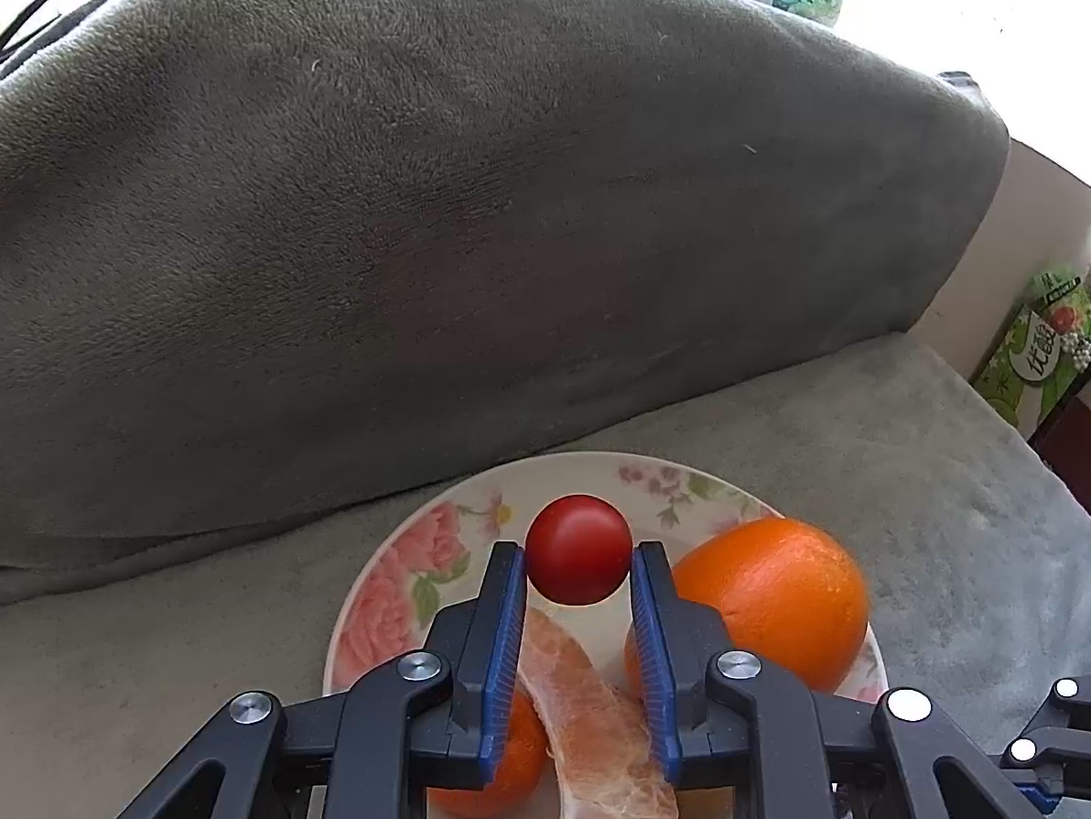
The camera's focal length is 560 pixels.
Suppose the large orange seen at <769, 598> gets flicked horizontally so it crosses the whole picture before leaving. Does it go right or left? Answer in JSON. -> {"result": "left"}
If the large orange seen at <769, 598> stays put and the peeled citrus segment is nudged so they separate, which way is the peeled citrus segment nudged, left or right, as the camera sees it? Answer in JSON. -> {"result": "left"}
